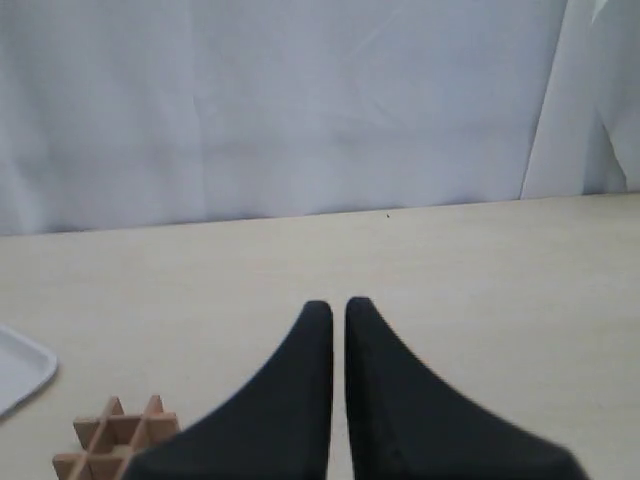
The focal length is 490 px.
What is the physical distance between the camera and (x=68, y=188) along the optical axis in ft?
2.265

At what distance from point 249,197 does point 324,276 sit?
0.665 ft

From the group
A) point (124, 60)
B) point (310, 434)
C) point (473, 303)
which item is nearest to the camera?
point (310, 434)

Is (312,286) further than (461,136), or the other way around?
(461,136)

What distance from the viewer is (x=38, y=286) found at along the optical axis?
0.587 meters

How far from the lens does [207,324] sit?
1.638ft

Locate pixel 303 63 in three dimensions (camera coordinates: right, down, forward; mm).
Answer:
(-20, -200, 629)

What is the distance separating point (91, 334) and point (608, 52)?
0.704 m

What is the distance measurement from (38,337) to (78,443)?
0.542 feet

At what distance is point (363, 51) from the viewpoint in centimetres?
62.7

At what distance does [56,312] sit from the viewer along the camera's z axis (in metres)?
0.535

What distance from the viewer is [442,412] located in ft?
0.222

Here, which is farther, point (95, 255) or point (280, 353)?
point (95, 255)

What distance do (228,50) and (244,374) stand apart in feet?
1.296

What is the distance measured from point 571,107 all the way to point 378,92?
267 millimetres

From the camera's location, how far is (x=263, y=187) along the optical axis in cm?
70.8

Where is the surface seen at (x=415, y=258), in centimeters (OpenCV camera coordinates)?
(11.7, 4.7, 59.9)

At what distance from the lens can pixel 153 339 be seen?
0.482 m

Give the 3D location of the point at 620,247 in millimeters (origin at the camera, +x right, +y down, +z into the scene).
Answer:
(364, 33, 601)

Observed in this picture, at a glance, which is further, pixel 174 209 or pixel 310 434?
pixel 174 209

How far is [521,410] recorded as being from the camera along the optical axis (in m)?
0.378

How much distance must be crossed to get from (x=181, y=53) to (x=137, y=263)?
26.7 cm

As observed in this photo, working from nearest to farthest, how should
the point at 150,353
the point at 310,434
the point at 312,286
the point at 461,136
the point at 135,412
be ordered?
the point at 310,434, the point at 135,412, the point at 150,353, the point at 312,286, the point at 461,136
